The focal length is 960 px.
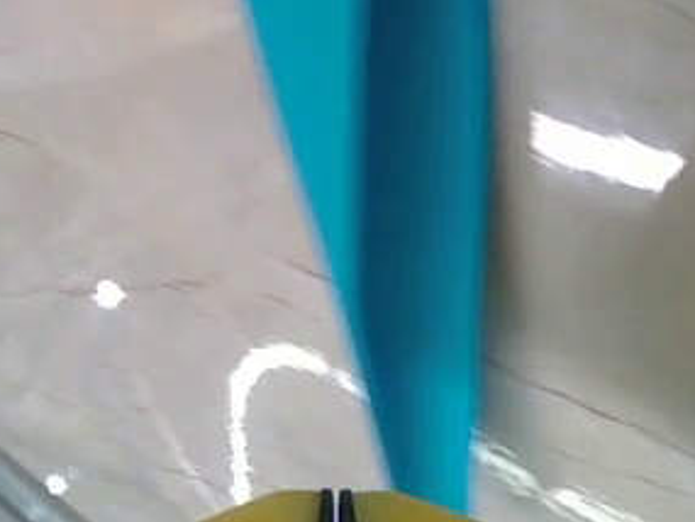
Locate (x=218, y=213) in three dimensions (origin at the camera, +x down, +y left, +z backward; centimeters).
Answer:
(-0.7, 1.9, -14.3)

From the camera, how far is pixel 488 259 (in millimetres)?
111

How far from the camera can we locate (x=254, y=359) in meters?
0.152

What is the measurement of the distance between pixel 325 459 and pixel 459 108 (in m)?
0.068

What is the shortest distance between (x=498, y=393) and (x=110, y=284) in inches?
3.28

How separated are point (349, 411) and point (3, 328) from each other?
0.108m

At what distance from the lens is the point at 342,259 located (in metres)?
0.123

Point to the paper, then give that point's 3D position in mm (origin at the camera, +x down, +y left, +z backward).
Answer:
[381, 28], at (-26, -4, -105)

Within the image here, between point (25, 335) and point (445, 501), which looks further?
point (25, 335)

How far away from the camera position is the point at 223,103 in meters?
0.132

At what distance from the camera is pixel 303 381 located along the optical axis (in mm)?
145

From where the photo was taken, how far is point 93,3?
5.69 inches

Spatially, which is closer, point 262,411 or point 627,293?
point 627,293

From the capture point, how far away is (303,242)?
133 millimetres

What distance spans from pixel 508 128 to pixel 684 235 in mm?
21

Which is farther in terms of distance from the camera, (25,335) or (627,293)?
(25,335)

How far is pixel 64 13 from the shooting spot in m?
0.151

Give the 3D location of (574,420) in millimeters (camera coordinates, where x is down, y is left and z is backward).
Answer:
(18, -26, -112)
